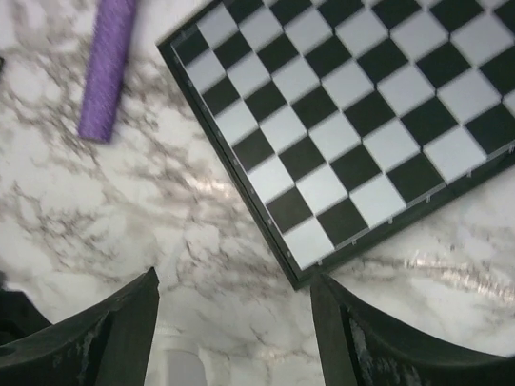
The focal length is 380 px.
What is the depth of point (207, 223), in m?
0.400
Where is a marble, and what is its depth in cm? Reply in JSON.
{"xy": [66, 213], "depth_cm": 46.4}
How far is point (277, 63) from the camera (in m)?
0.369
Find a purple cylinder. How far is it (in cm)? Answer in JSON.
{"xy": [116, 14], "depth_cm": 42.6}
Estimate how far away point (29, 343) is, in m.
0.081
